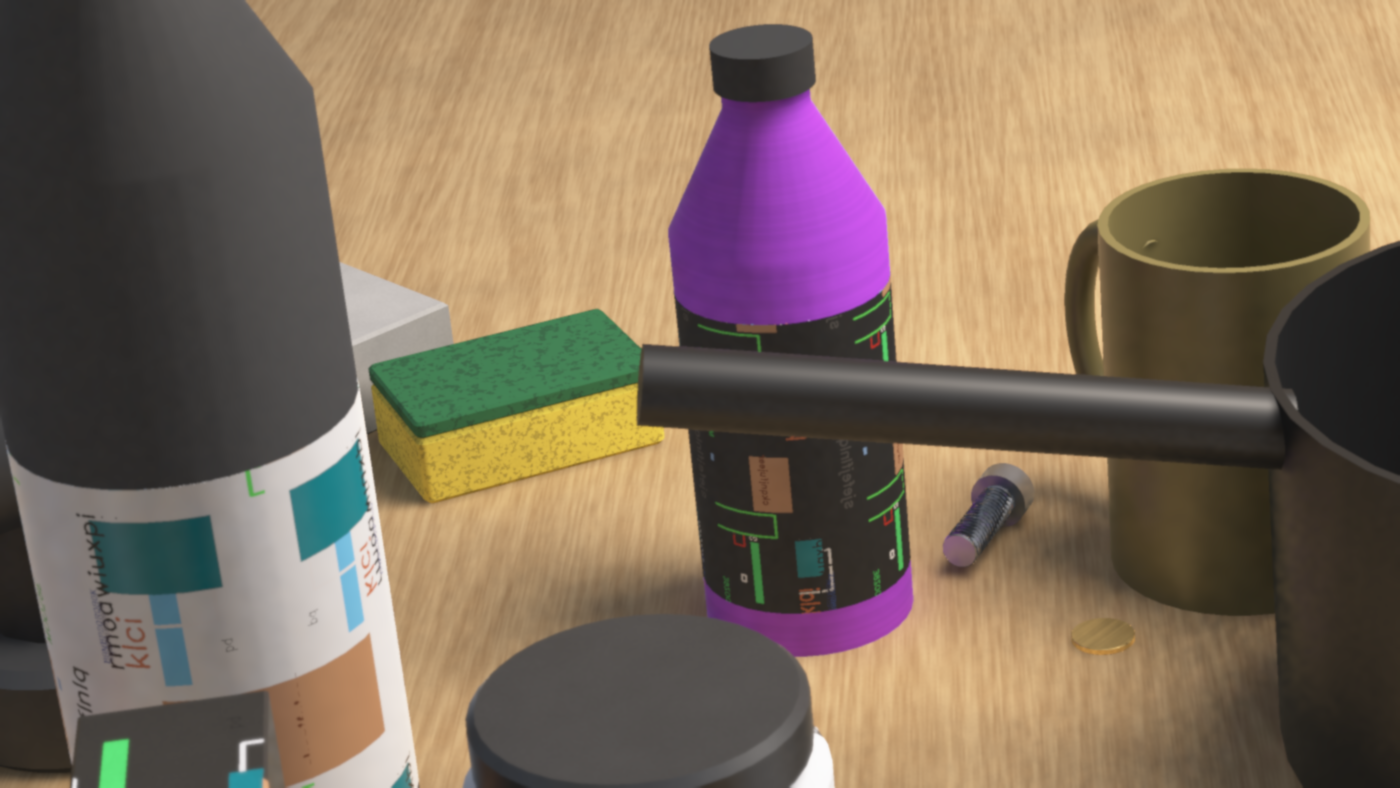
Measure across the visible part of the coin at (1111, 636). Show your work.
Real size ≈ 1.9 cm
Opposite edges: (1071, 636), (1134, 636)
Size in the image = 1134 − 1071 = 63 px
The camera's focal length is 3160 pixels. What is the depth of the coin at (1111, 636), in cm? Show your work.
Distance from the camera = focal length × real size ÷ size in the image = 3160 × 1.9 ÷ 63 = 95.3 cm
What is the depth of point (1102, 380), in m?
0.83
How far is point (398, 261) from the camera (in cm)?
127.2
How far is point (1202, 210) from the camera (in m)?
0.98
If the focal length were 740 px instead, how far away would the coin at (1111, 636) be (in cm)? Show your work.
Distance from the camera = focal length × real size ÷ size in the image = 740 × 1.9 ÷ 63 = 22.3 cm
